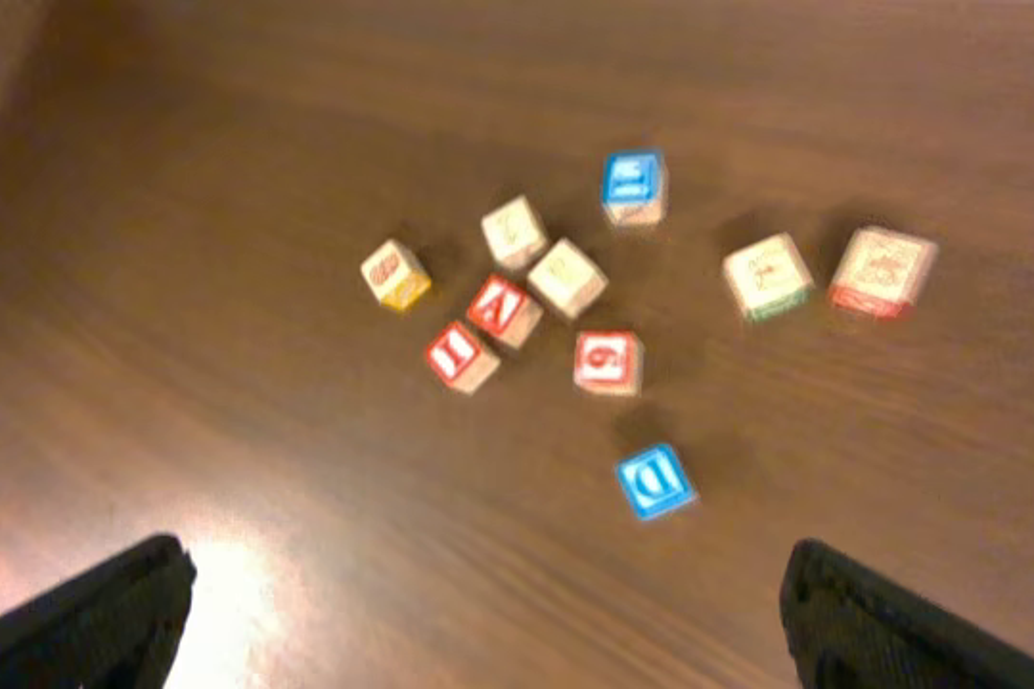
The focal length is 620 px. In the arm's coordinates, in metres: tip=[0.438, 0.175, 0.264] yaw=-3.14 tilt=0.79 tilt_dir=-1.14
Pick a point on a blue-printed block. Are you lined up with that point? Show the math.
Blue-printed block: pixel (661, 490)
Going straight down, the gripper lands at: (679, 532)
Error right in the picture ~ -0.003 m
Error up in the picture ~ 0.021 m
Picture right, in the arm's axes = (cos(yaw), sin(yaw)) = (cos(-3.14), sin(-3.14)) = (-1.000, -0.002)
Picture up, in the arm's axes = (-sin(yaw), cos(yaw)) = (0.002, -1.000)
Move = error right * picture right + error up * picture up = -0.003 * (-1.000, -0.002) + 0.021 * (0.002, -1.000) = (0.003, -0.021) m
Target = tip + move = (0.438, 0.175) + (0.003, -0.021) = (0.441, 0.154) m
Length of the move = sqrt(0.003**2 + (-0.021)**2) = 0.021 m
Lined up (within 0.02 m)? 0.021 >= 0.02, so no
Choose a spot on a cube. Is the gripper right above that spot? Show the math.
Cube: pixel (766, 270)
Going straight down, the gripper lands at: (679, 532)
Error right in the picture ~ 0.057 m
Error up in the picture ~ 0.130 m
Picture right, in the arm's axes = (cos(yaw), sin(yaw)) = (cos(-3.14), sin(-3.14)) = (-1.000, -0.002)
Picture up, in the arm's axes = (-sin(yaw), cos(yaw)) = (0.002, -1.000)
Move = error right * picture right + error up * picture up = 0.057 * (-1.000, -0.002) + 0.130 * (0.002, -1.000) = (-0.057, -0.130) m
Target = tip + move = (0.438, 0.175) + (-0.057, -0.130) = (0.381, 0.045) m
Length of the move = sqrt((-0.057)**2 + (-0.130)**2) = 0.142 m
Lined up (within 0.02 m)? 0.142 >= 0.02, so no
